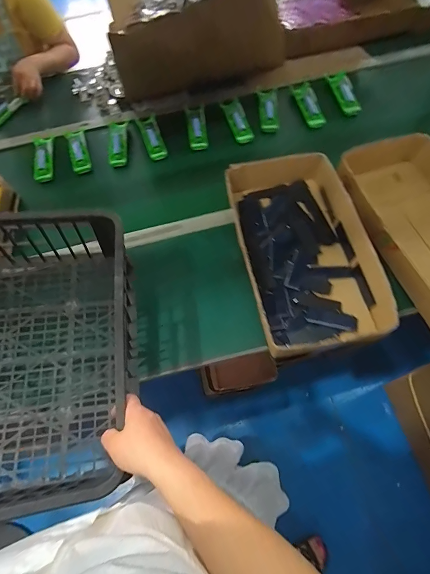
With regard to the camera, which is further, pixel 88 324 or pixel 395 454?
pixel 395 454

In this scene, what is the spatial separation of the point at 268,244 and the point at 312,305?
159mm

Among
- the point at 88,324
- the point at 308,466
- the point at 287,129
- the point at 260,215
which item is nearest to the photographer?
the point at 88,324

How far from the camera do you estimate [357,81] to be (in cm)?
101.2

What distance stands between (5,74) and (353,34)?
1166 mm

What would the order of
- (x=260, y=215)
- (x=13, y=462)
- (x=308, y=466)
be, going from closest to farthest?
(x=13, y=462) < (x=260, y=215) < (x=308, y=466)

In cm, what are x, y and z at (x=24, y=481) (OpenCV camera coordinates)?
(-27.9, 28.4, 47.5)

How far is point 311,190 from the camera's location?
0.765m

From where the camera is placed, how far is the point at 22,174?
2.876ft

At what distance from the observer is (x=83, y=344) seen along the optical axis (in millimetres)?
569

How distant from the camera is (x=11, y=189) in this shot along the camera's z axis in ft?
2.740

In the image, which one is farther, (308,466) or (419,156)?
(308,466)

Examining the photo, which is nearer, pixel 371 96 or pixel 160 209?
pixel 160 209

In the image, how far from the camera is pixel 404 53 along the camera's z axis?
3.515 feet

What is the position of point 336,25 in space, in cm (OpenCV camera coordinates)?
(37.4, -80.7, 100.4)

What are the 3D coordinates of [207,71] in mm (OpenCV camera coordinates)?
(-22, -632, 954)

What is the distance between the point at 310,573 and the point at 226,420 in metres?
1.005

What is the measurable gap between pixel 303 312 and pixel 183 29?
767 millimetres

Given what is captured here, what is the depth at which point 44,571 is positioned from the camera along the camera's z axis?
21.8 cm

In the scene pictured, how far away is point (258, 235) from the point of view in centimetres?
70.0

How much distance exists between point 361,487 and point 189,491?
1134mm

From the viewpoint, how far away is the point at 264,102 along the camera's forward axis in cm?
91.7

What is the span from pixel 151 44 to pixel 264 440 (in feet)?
4.275
